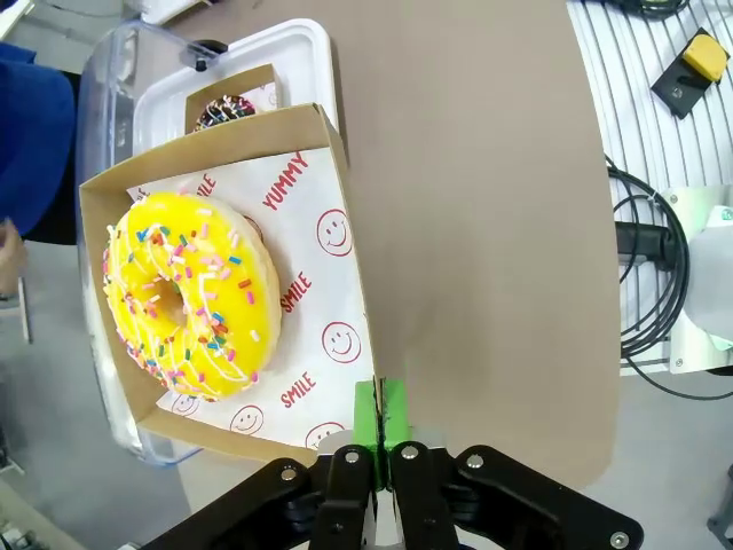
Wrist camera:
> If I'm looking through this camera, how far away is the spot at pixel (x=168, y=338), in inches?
6.5in
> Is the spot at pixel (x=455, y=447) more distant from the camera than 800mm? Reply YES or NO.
NO
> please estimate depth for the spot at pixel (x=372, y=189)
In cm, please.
40.8cm
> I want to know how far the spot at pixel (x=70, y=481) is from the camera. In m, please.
2.269m
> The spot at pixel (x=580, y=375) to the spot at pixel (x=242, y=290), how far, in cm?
33.6cm
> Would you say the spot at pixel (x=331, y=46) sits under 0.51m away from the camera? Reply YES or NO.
YES
